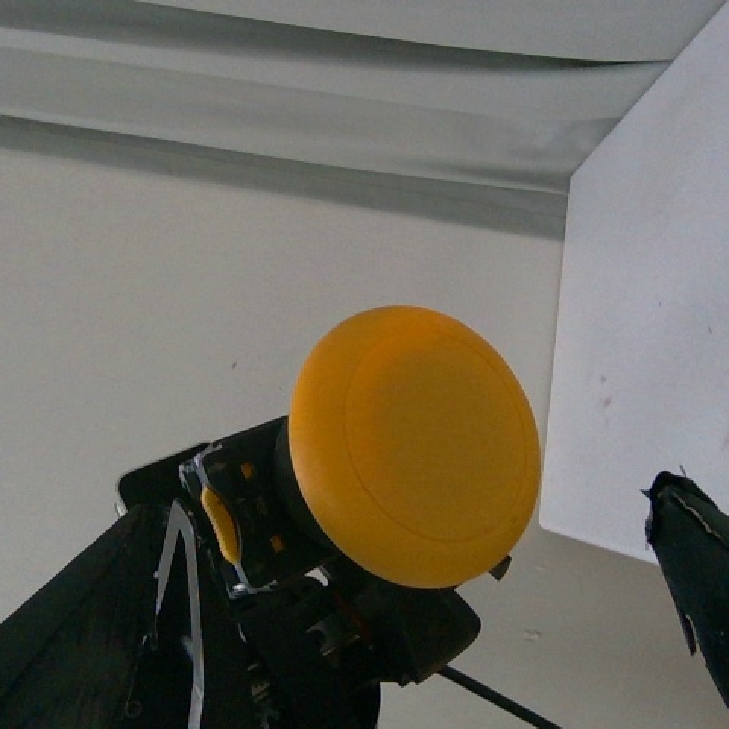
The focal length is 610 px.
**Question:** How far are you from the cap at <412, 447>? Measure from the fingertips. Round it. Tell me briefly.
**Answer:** The straight-line distance between the gripper tips and the cap at <412, 447> is 3 cm.

